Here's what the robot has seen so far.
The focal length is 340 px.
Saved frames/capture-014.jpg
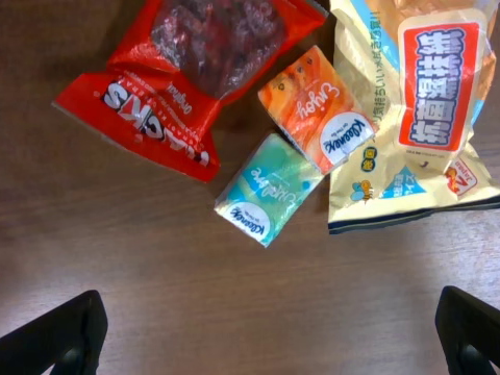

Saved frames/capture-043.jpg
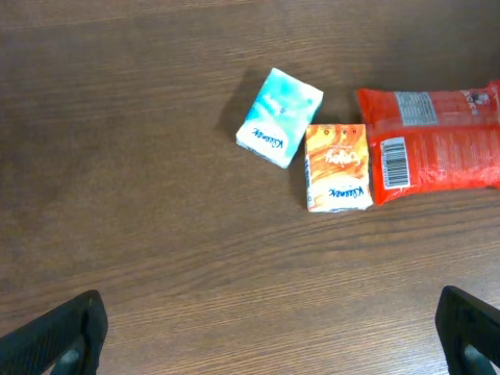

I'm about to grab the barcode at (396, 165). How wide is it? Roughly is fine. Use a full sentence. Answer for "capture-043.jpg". To grasp the barcode at (396, 165), the gripper must open about 2cm.
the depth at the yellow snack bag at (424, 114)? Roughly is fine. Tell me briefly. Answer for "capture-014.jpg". The depth at the yellow snack bag at (424, 114) is 24cm.
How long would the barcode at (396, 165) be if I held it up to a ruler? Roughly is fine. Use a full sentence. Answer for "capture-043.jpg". In the real world, the longest dimension of the barcode at (396, 165) is about 4cm.
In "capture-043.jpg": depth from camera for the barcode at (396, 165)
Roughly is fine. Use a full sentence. The image puts the barcode at (396, 165) at a depth of 29cm.
